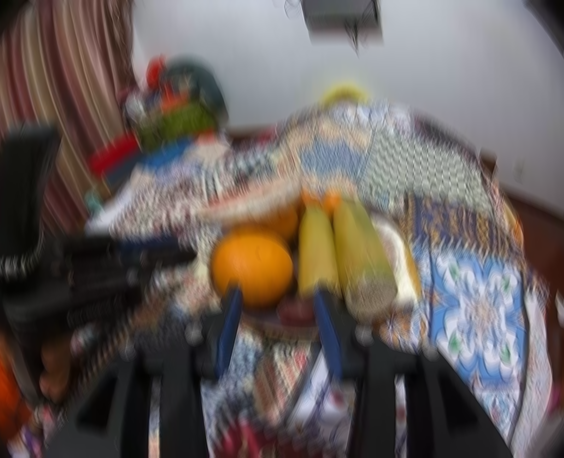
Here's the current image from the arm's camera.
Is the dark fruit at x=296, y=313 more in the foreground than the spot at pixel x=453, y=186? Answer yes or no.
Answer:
yes
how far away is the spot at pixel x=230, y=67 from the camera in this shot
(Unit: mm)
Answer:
roughly 1254 millimeters
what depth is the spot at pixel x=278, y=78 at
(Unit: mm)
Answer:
roughly 1226 millimeters
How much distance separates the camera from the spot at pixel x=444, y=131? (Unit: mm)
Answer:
roughly 418 millimeters
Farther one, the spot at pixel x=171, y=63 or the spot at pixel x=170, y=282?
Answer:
the spot at pixel x=171, y=63
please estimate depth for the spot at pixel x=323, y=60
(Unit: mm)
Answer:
roughly 1042 millimeters
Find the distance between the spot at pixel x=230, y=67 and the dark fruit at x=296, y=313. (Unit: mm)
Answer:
roughly 1658 millimeters
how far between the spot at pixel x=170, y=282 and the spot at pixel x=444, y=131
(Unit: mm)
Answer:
roughly 634 millimeters
